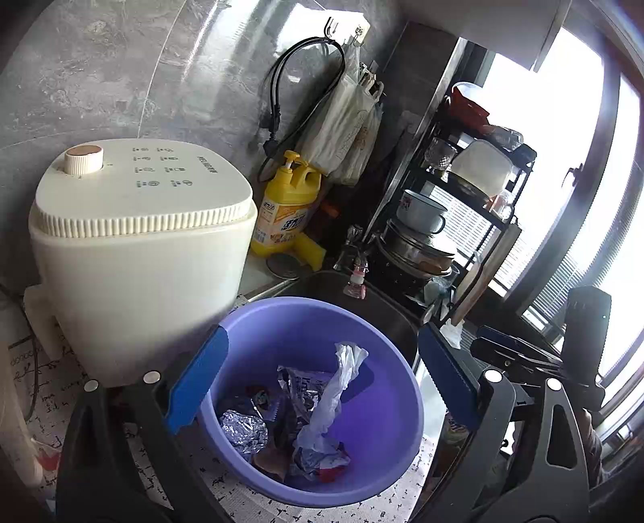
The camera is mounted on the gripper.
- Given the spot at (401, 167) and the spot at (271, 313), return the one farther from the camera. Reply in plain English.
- The spot at (401, 167), it's more distant.
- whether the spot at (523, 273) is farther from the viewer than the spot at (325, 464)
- Yes.
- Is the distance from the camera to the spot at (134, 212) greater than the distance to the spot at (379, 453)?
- No.
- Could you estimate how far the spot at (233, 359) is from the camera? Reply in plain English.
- Somewhere near 208 mm.
